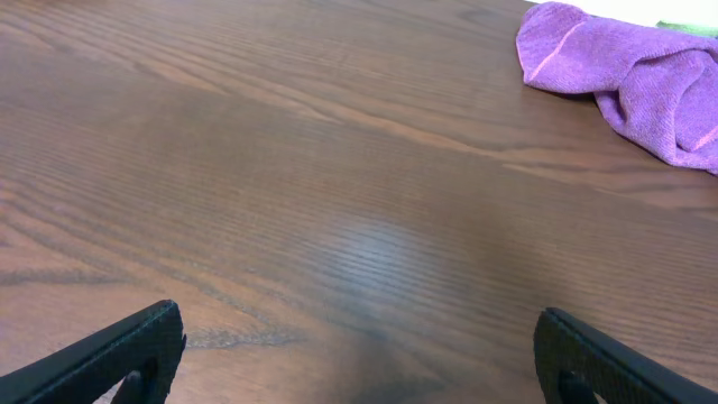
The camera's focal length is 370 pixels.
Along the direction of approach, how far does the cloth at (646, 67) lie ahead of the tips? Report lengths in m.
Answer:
Approximately 0.262 m.
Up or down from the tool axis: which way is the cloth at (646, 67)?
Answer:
Move the gripper up.
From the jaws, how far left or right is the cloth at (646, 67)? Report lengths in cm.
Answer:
Maybe 25.0 cm right.
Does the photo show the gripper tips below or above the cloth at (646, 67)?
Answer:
The gripper tips appear below the cloth at (646, 67) in the photo.
